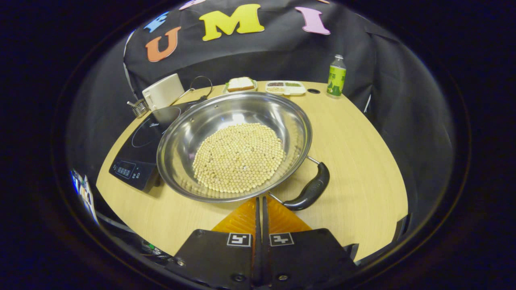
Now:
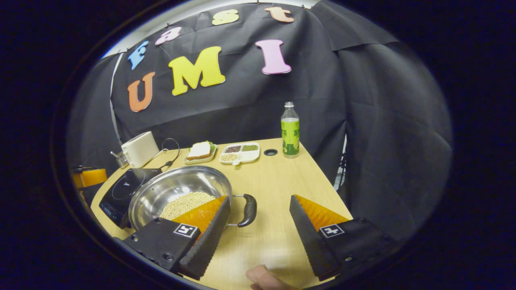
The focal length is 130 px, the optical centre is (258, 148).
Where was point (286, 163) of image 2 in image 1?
[332, 101]
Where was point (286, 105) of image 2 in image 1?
[336, 56]
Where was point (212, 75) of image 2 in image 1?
[250, 24]
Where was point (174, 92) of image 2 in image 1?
[205, 38]
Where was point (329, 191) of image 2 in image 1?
[371, 128]
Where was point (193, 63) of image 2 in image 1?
[229, 15]
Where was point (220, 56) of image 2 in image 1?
[259, 11]
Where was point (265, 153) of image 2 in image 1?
[308, 91]
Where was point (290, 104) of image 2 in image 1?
[339, 56]
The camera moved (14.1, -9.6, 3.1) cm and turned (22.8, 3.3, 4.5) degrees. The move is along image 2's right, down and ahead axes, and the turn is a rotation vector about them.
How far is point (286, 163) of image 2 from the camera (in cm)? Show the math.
Same point in image 1: (332, 101)
Lens distortion: too large to triangulate
Depth by eye ≈ 42.1 cm
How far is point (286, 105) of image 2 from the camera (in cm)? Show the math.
Same point in image 1: (336, 56)
Lens distortion: too large to triangulate
Depth by eye ≈ 38.9 cm
